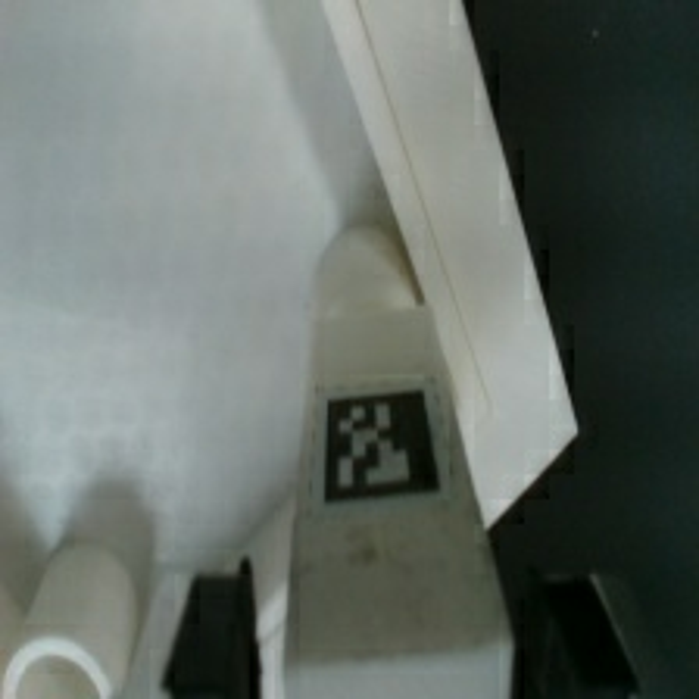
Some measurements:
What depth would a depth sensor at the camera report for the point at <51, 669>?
The point at <51, 669> appears at a camera distance of 16.0 centimetres.
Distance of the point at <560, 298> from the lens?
The camera sees the point at <560, 298> at a depth of 17.2 centimetres.
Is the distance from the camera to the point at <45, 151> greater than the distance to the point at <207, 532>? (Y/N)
N
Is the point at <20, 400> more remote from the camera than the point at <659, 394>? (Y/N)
N
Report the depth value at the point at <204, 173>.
The depth at the point at <204, 173> is 14.5 centimetres.
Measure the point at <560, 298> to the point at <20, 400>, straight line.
The point at <20, 400> lies at a distance from the point at <560, 298> of about 17.9 centimetres.
